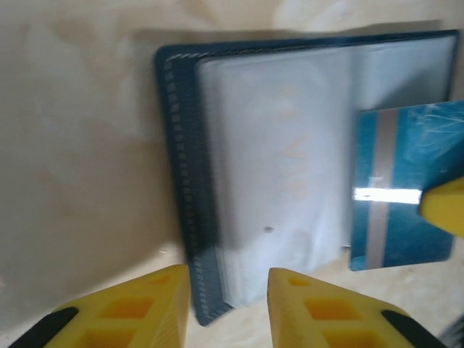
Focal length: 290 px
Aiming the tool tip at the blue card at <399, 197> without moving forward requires 8 cm right and 0 cm up.
